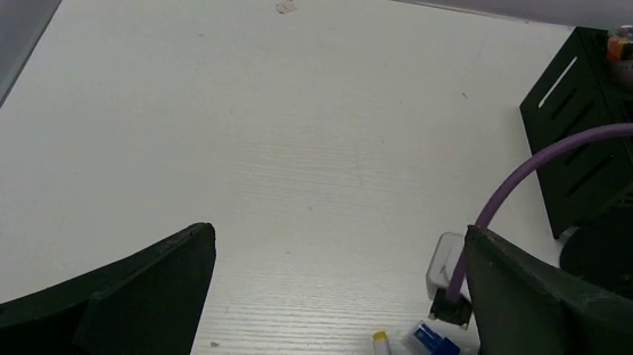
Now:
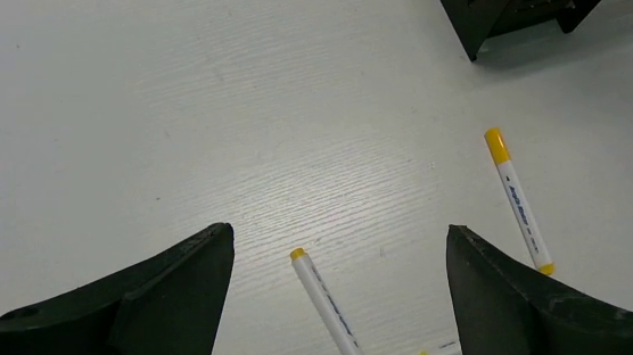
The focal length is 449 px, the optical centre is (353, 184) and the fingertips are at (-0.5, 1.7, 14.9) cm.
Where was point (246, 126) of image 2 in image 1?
[370, 224]
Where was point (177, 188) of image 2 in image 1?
[304, 250]
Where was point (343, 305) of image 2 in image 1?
out of view
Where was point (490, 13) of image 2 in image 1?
[580, 208]
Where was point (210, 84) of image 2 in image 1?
[352, 184]
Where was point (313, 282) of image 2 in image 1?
out of view
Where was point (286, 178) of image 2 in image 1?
[388, 273]
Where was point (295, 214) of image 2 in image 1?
[387, 304]
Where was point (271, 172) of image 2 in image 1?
[379, 265]
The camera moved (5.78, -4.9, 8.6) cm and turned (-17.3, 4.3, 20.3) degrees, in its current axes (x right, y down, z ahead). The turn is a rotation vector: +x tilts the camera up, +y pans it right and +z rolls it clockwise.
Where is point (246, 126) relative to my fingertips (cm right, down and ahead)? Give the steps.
In image 1: (370, 224)
Lens distortion: small
Without the rotation = (370, 224) rotated by (17.3, -4.3, -20.3) degrees = (326, 87)
Parallax in x = 326 - 246 = 80 px
Pixels from centre = 326 - 353 = -27 px
Depth = (focal length · move right - pixels from centre · move ahead) / parallax = (449 · 5.78 - (-27) · 8.6) / 80 = (2595.22 - (-232.2)) / 80 = 2827.42 / 80 = 35.3 cm
Right of the camera = (x - centre x) · depth / focal length = (246 - 353) · 35.3 / 449 = -8.4 cm
Down from the camera = (y - centre y) · depth / focal length = (126 - 184) · 35.3 / 449 = -4.6 cm
Offset = (right, down, depth) - fingertips = (-8.4, -4.6, 35.3) - (-0.5, 1.7, 14.9) = (-7.9, -6.3, 20.4) cm
Would the fingertips close on that exact spot? no
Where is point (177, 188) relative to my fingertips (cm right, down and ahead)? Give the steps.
In image 1: (304, 250)
Lens distortion: small
Without the rotation = (304, 250) rotated by (17.3, -4.3, -20.3) degrees = (273, 135)
Parallax in x = 273 - 177 = 96 px
Pixels from centre = 273 - 353 = -80 px
Depth = (focal length · move right - pixels from centre · move ahead) / parallax = (449 · 5.78 - (-80) · 8.6) / 96 = (2595.22 - (-688)) / 96 = 3283.22 / 96 = 34.2 cm
Right of the camera ≈ -13.6 cm
Down from the camera ≈ 0.3 cm
Offset = (right, down, depth) - fingertips = (-13.6, 0.3, 34.2) - (-0.5, 1.7, 14.9) = (-13.1, -1.4, 19.3) cm
Would the fingertips close on that exact spot? no
